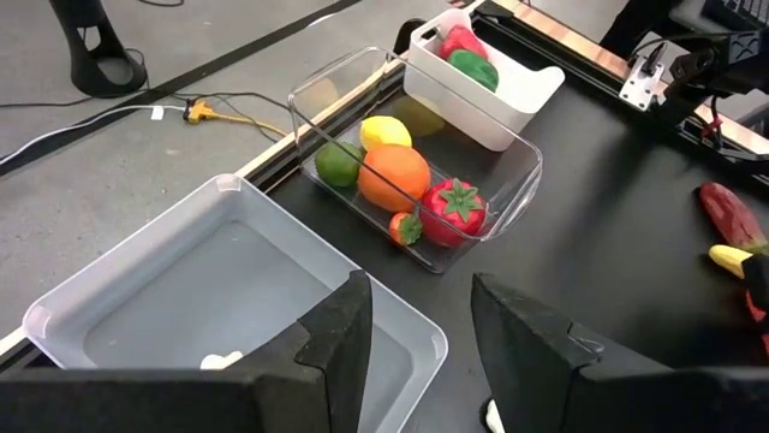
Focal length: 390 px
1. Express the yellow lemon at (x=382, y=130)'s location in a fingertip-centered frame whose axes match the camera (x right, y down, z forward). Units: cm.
(-1.6, -12.4, 34.4)
